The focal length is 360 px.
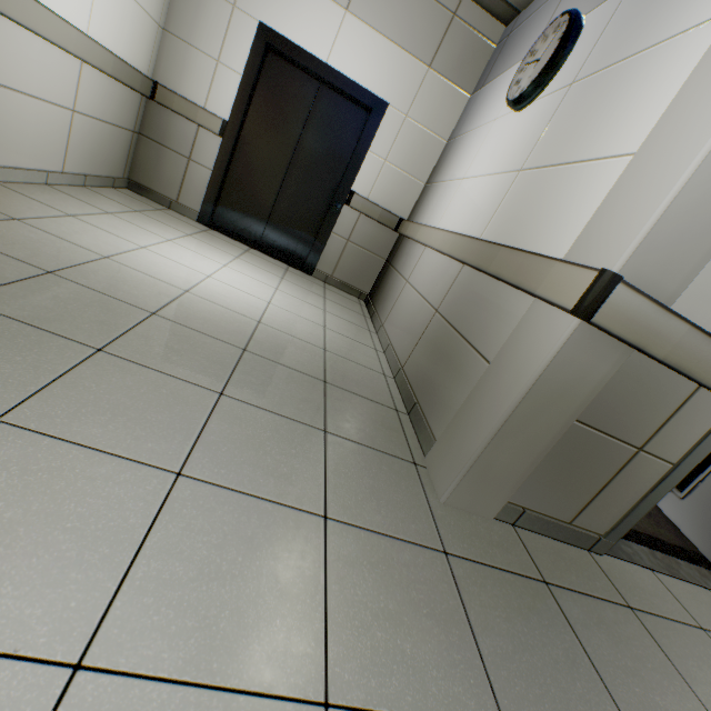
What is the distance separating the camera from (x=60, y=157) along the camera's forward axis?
2.95 meters

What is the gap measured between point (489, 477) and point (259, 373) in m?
1.22

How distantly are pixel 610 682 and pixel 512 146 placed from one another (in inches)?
112

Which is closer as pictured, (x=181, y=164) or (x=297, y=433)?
(x=297, y=433)

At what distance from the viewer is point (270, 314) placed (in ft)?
8.86

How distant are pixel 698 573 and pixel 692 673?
1.18 metres

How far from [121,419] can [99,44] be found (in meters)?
3.33

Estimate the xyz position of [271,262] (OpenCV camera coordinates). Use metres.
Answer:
(-1.00, -1.11, 4.25)

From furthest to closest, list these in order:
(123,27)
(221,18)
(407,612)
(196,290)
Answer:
(221,18) → (123,27) → (196,290) → (407,612)

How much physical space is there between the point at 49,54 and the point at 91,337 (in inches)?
96.7

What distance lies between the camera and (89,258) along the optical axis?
2.11 meters

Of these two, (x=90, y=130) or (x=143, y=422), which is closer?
(x=143, y=422)

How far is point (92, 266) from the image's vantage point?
6.71 feet

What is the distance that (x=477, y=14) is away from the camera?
3.71m

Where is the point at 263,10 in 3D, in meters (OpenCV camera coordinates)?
(-0.92, -3.45, 3.56)

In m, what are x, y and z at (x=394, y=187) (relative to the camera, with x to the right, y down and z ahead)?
(0.48, -2.04, 4.30)

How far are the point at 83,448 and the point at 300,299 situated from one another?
2.57m

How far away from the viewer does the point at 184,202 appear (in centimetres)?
419

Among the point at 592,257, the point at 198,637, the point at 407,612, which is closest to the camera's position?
the point at 198,637

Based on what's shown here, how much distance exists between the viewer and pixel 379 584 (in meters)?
1.10

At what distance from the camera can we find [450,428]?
1.78 m

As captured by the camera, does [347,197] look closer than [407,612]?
No

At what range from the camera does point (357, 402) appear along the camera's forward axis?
6.89ft
